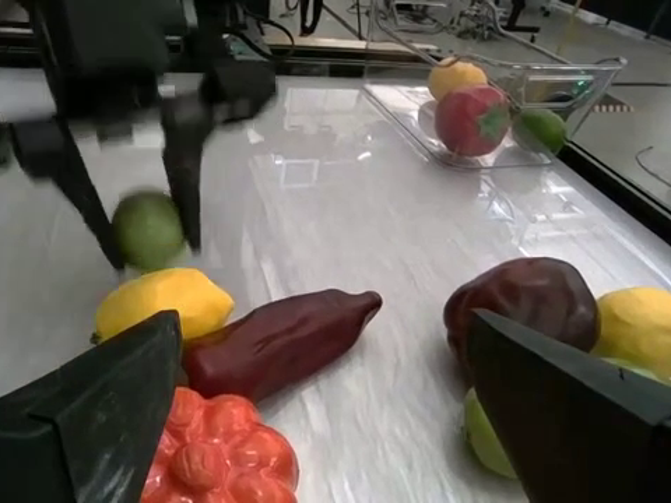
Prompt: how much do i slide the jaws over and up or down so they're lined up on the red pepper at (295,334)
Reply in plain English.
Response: The move is 2 millimetres to the left and 65 millimetres down.

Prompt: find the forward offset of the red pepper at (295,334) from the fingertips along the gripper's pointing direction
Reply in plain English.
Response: It's 110 millimetres.

